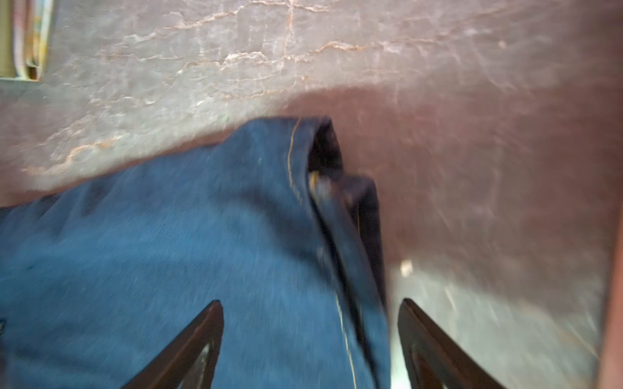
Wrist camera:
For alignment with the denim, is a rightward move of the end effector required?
no
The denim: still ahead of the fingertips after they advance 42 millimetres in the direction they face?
yes
